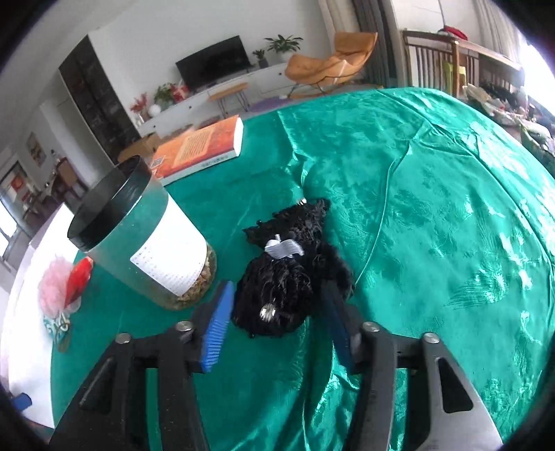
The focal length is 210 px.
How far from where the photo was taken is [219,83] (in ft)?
7.116

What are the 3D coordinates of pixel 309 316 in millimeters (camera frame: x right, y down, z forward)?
(24, 59, 136)

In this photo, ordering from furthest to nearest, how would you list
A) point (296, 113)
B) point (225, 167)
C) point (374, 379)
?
1. point (296, 113)
2. point (225, 167)
3. point (374, 379)

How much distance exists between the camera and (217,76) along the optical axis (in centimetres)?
210.9

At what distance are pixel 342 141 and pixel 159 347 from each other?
0.293 m

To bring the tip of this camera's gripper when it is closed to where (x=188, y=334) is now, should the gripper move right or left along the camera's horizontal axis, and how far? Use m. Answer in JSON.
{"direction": "left", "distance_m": 0.034}

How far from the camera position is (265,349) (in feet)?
0.428

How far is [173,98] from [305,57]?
1750 mm

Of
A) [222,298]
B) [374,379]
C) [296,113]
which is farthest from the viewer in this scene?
[296,113]

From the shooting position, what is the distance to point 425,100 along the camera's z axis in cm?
30.5

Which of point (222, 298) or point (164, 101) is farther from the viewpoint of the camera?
point (164, 101)

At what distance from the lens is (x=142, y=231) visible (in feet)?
0.380

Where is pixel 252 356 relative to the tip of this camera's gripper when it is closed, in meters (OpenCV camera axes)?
(-0.017, 0.051, 0.000)

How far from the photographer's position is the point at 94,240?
0.313 ft

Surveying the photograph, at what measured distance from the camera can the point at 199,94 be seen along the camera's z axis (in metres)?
2.133

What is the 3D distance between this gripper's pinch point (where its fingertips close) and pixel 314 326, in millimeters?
37

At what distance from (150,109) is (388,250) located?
320.0 centimetres

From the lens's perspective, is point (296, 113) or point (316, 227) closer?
point (316, 227)

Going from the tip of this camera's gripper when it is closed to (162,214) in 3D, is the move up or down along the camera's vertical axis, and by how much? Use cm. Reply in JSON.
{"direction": "up", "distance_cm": 4.7}

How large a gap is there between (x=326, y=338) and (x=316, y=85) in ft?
6.258

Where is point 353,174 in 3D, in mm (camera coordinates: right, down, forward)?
(85, -59, 214)

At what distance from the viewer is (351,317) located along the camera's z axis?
0.256 ft

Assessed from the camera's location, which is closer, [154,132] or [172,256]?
[172,256]

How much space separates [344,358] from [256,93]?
273.1 centimetres

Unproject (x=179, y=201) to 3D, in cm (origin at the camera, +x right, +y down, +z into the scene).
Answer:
(-13.9, -4.1, 28.6)

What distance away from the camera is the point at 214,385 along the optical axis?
11.9cm

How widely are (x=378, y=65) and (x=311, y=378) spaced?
8.555ft
